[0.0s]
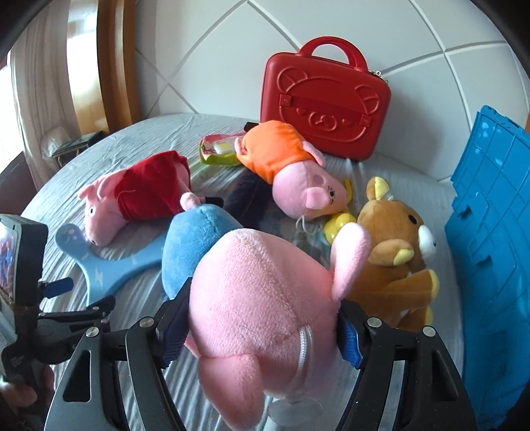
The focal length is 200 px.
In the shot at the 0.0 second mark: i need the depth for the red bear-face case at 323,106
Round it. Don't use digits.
Thirty-six centimetres
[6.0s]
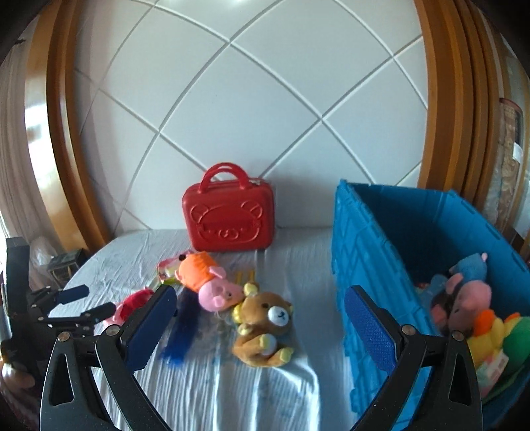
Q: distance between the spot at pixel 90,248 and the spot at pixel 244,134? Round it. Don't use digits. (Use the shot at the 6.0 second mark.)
Ninety-five centimetres
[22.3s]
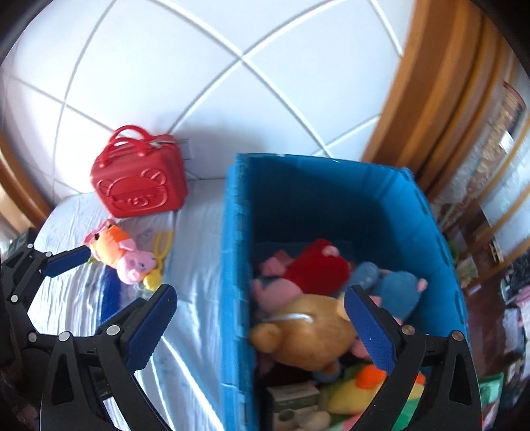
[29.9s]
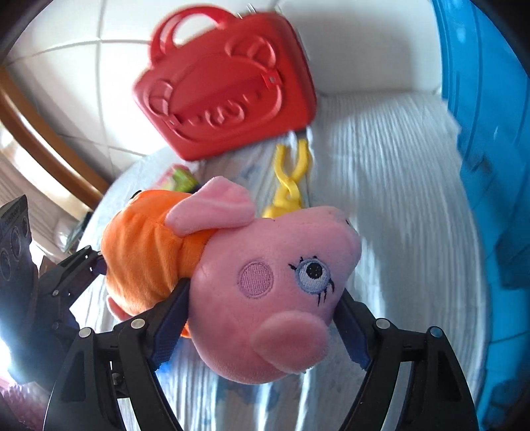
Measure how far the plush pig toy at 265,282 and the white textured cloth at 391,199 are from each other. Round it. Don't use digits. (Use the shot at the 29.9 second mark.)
Twenty-one centimetres
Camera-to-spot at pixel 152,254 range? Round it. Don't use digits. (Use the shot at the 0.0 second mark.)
Twenty-four centimetres
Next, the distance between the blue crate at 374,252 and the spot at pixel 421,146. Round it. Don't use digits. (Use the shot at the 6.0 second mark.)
Seventy-one centimetres
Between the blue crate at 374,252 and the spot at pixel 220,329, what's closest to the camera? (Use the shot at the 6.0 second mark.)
The blue crate at 374,252
